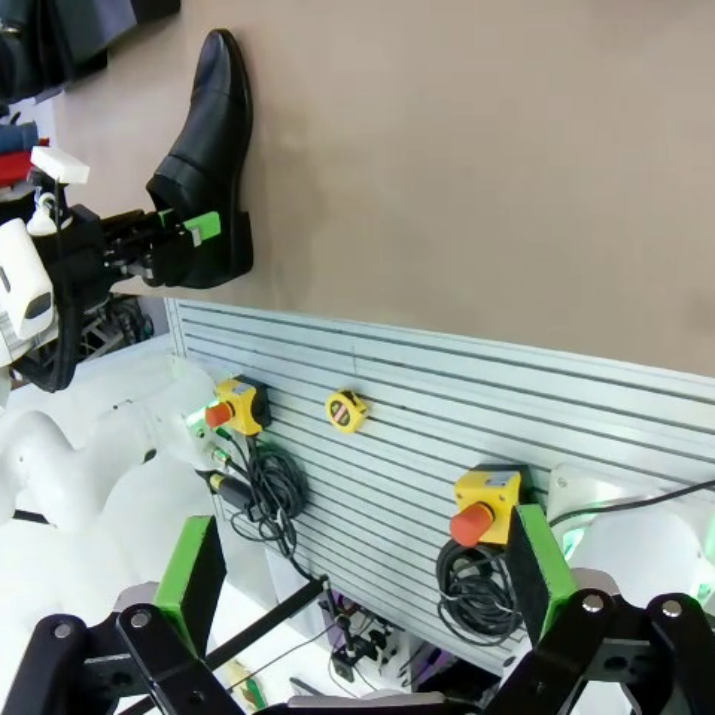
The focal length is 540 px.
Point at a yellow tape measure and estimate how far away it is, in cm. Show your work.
Pixel: (347, 410)
Edge pixels: (331, 395), (360, 425)
Size in pixels = sqrt((360 - 331)^2 + (425 - 395)^2) = 42 px
Actual size: about 5.9 cm
Depth = focal length * actual size / size in pixels = 540 * 5.9 / 42 = 75.9 cm
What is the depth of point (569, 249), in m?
0.342
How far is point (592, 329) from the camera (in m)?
0.352
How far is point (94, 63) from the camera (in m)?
0.659
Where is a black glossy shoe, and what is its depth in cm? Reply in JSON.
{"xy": [195, 182], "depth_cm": 48.6}
